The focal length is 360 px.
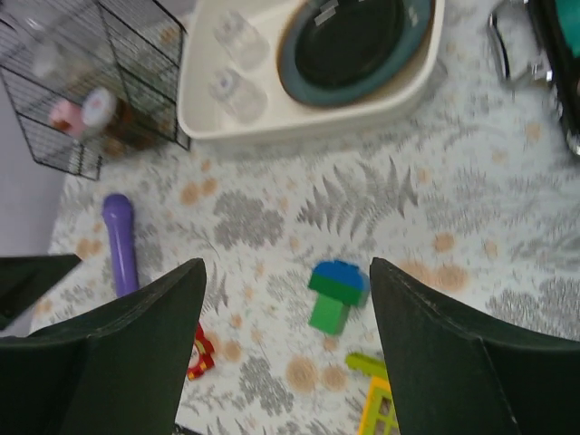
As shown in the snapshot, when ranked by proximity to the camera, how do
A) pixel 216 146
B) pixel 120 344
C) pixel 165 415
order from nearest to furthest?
pixel 120 344 < pixel 165 415 < pixel 216 146

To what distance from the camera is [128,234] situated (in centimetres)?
60.3

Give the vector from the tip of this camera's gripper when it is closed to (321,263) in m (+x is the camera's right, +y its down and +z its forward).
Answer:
(0.037, 0.029, 0.262)

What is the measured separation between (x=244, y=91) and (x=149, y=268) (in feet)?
1.057

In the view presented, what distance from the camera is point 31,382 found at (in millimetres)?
52

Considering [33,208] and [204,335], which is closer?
[204,335]

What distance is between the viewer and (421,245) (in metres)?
0.394

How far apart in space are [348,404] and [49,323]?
611 mm

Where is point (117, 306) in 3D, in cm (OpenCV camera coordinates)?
(-4.5, 2.2, 9.3)

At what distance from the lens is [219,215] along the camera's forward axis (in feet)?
1.770

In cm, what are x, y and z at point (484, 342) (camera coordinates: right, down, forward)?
(3.5, 2.2, 6.4)

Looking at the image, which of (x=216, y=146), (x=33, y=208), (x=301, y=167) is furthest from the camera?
(x=33, y=208)

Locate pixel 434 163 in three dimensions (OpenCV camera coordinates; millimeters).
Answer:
(165, -66, 405)

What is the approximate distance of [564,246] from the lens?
0.333 meters

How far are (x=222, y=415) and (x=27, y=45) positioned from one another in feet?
1.996

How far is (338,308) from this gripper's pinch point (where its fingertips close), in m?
0.259

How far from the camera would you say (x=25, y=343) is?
0.057m

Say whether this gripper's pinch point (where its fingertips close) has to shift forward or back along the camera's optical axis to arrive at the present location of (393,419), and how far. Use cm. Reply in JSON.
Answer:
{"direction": "forward", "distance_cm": 19.1}

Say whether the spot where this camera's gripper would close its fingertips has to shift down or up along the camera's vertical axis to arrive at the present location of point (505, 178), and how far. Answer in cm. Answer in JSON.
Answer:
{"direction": "up", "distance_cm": 6.3}

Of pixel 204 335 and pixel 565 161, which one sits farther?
pixel 204 335

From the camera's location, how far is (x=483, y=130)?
388mm

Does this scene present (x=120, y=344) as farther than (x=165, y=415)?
No

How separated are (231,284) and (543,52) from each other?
1.467ft

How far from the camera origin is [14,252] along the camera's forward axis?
2.377 feet

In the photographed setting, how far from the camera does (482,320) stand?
0.083 m

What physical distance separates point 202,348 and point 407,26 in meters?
0.478

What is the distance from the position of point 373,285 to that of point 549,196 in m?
0.303
